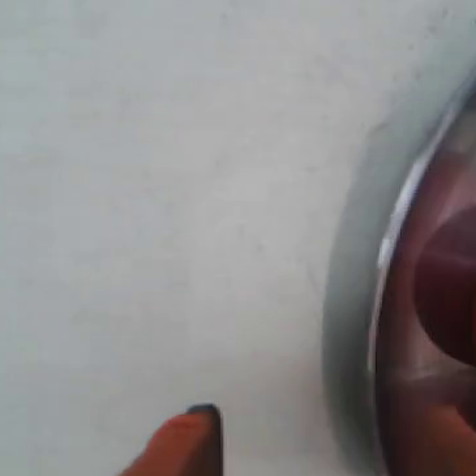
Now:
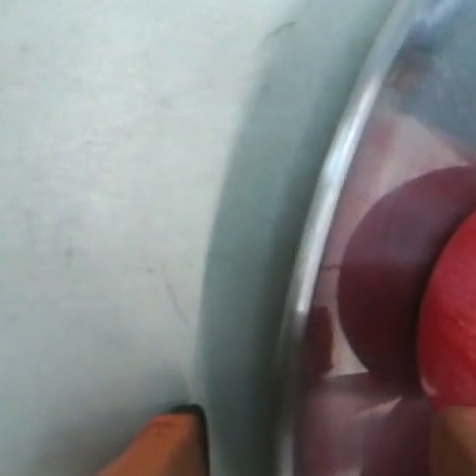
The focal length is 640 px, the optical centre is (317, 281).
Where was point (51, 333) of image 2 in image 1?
[248, 290]
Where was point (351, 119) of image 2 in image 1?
[421, 176]
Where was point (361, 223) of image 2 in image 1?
[429, 239]
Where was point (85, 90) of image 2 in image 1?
[272, 165]
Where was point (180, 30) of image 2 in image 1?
[321, 132]
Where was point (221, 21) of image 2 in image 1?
[343, 126]
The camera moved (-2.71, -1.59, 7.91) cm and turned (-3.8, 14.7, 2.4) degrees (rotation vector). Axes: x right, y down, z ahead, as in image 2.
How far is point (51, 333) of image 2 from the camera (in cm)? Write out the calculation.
Same point in image 1: (248, 290)
Lens distortion: small
Without the rotation = (248, 290) rotated by (3.8, -14.7, -2.4) degrees = (73, 253)
Shift in y = 253 - 333 = -80 px
Pixels from centre = 253 - 281 = -28 px
Depth = (focal length * move down - pixels from centre * move ahead) / shift = (640 * (-1.59) - (-28) * 7.91) / (-80) = (-1017.6 - (-221.48)) / (-80) = -796.12 / (-80) = 10.0 cm
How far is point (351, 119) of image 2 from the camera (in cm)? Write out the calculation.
Same point in image 1: (421, 176)
Lens distortion: small
Without the rotation = (421, 176) rotated by (3.8, -14.7, -2.4) degrees = (251, 132)
Shift in x = 251 - 351 = -100 px
Pixels from centre = 251 - 317 = -66 px
Depth = (focal length * move right - pixels from centre * move ahead) / shift = (640 * (-2.71) - (-66) * 7.91) / (-100) = (-1734.4 - (-522.06)) / (-100) = -1212.34 / (-100) = 12.1 cm
